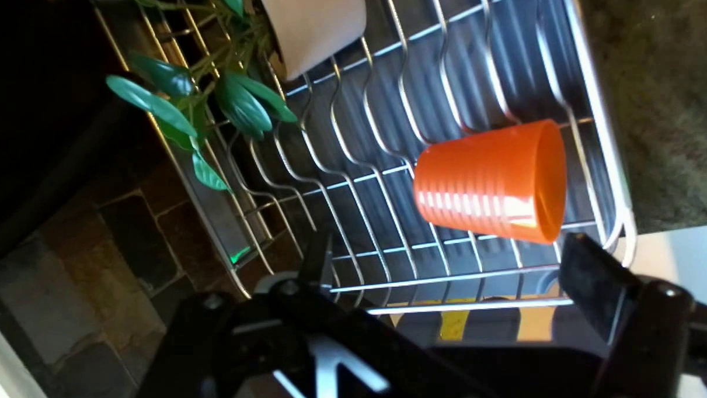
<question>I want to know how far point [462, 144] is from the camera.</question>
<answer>It's about 0.273 metres away.</answer>
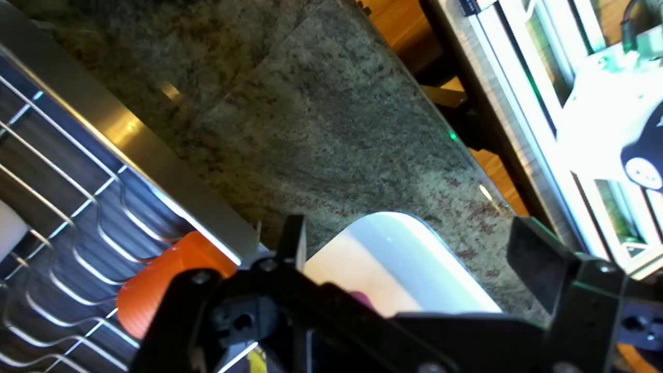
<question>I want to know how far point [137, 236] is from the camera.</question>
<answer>It's about 0.349 metres away.</answer>
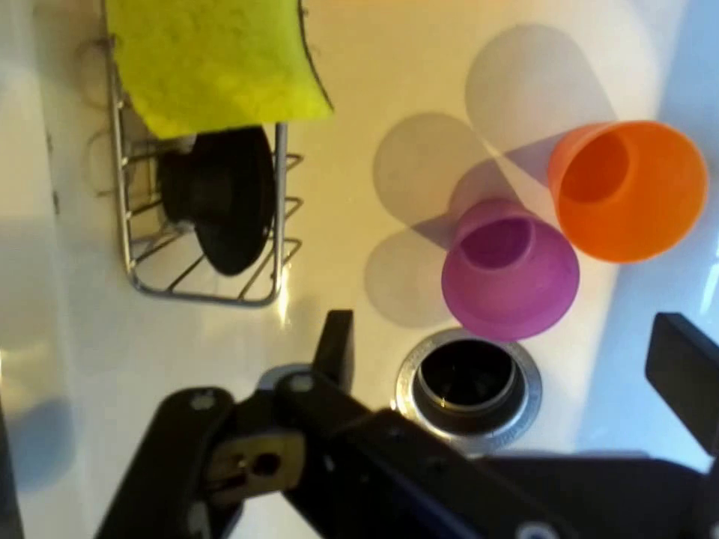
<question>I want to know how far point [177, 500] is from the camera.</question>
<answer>It's about 0.085 metres away.</answer>
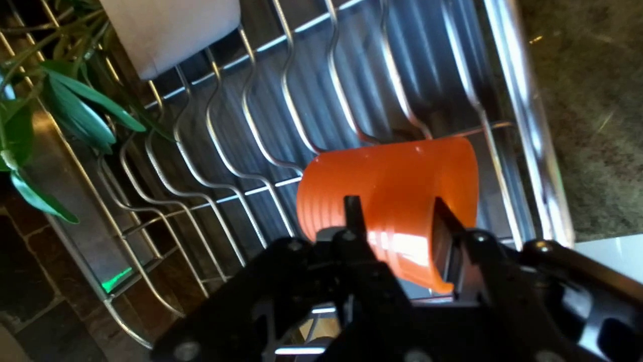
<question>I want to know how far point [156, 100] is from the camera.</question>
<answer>It's about 0.278 metres away.</answer>
